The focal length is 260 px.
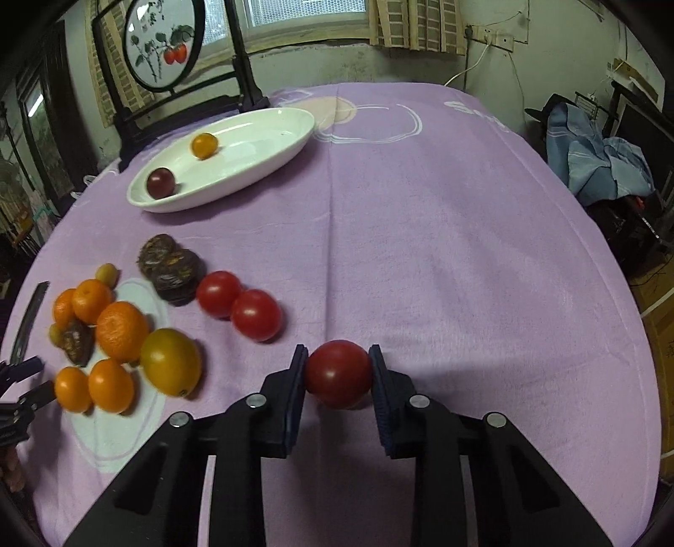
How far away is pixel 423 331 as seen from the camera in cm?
13.3

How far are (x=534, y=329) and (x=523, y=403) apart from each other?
47mm

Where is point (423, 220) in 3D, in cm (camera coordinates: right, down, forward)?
(6.4, -5.0, 18.3)

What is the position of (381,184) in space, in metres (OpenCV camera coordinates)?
(0.038, -0.090, 0.214)

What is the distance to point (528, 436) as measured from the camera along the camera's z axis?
0.289ft

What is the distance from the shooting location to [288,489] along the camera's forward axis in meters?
0.094

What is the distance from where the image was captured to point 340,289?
158 millimetres

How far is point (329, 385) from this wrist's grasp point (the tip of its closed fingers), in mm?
33

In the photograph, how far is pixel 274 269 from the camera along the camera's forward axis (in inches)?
6.81

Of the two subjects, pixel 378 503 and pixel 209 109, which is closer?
pixel 378 503

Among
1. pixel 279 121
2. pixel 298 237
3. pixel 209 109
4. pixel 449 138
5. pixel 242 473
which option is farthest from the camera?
pixel 209 109

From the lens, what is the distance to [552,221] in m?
0.175

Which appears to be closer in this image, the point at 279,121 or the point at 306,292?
the point at 306,292

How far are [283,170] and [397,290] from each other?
0.186 meters

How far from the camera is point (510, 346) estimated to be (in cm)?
11.9

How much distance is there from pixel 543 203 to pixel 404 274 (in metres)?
0.183

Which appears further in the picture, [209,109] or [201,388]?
[209,109]

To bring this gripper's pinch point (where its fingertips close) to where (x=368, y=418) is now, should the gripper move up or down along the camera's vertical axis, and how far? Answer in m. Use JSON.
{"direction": "down", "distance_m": 0.026}

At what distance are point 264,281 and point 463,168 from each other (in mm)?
217

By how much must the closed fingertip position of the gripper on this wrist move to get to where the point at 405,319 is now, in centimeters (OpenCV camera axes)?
(3.6, -1.9, 1.0)

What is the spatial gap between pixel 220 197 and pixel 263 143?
0.136 m

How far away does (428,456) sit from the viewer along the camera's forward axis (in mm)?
52

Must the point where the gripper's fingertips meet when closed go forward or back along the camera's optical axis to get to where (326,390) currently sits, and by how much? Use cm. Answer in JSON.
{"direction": "back", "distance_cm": 3.2}

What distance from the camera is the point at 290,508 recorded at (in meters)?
0.088

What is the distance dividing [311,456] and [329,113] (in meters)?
0.408

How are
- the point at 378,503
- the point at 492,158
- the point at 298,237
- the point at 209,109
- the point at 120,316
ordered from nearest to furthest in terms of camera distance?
the point at 378,503
the point at 120,316
the point at 298,237
the point at 492,158
the point at 209,109

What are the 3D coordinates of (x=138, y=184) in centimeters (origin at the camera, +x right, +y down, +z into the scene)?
(-26.6, -13.6, 24.9)
